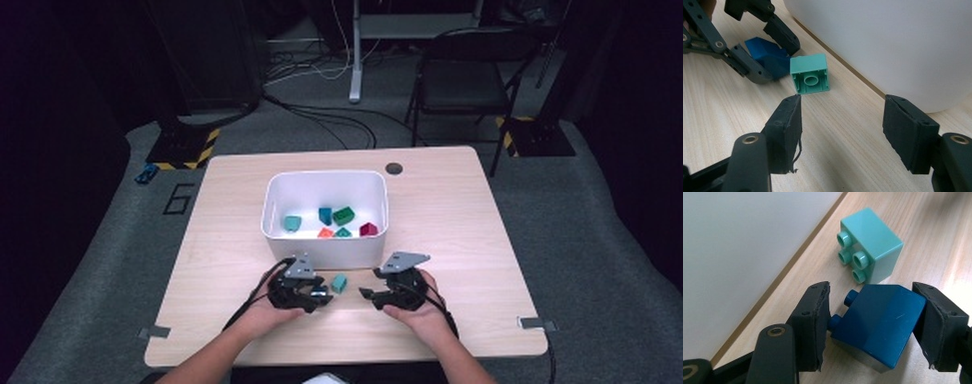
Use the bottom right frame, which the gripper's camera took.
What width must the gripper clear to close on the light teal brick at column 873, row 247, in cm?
Just about 3.3 cm.
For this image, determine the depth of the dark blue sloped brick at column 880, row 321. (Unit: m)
It's roughly 0.070 m from the lens.
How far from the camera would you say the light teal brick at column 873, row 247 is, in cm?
I'd estimate 10.0 cm.
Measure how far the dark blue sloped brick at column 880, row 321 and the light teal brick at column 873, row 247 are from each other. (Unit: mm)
44 mm
